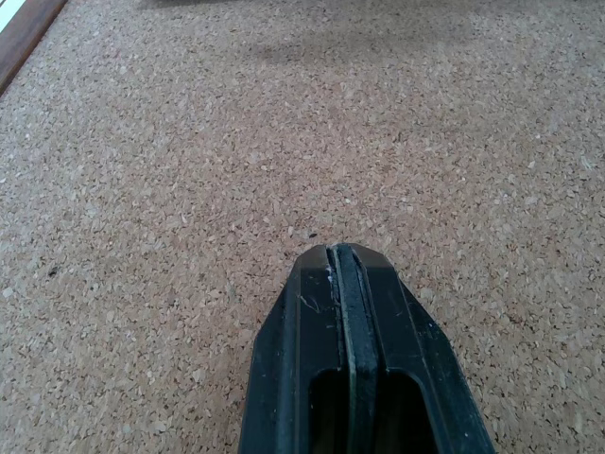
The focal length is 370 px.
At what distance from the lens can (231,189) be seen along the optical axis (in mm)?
123

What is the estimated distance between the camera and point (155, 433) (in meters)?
0.092

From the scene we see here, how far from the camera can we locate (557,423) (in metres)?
0.087

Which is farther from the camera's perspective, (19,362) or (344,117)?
(344,117)

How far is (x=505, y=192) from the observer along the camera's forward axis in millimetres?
115

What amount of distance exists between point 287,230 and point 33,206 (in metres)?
0.088

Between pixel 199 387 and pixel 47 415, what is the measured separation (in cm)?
4.0

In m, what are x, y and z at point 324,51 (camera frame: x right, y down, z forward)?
(0.009, -0.071, 0.149)

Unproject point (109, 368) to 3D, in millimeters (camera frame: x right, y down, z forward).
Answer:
(-52, 38, 100)

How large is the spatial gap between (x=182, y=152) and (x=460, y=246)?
0.097 metres

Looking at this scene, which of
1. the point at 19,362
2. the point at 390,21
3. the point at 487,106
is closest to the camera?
the point at 19,362

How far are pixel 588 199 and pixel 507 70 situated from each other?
0.058 m

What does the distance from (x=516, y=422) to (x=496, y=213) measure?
0.057 meters

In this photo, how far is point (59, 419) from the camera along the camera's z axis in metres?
0.095

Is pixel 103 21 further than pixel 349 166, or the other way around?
pixel 103 21

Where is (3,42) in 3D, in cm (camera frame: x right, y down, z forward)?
(-12.9, -8.1, 15.9)

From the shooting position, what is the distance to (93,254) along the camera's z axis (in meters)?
0.115

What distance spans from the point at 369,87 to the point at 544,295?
0.091 meters

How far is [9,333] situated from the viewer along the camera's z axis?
0.348 feet

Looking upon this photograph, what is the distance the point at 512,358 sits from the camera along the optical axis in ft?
0.307

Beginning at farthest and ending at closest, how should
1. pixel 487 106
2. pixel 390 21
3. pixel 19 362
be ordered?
pixel 390 21
pixel 487 106
pixel 19 362

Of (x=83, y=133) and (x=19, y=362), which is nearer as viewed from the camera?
(x=19, y=362)

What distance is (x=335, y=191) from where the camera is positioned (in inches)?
4.71
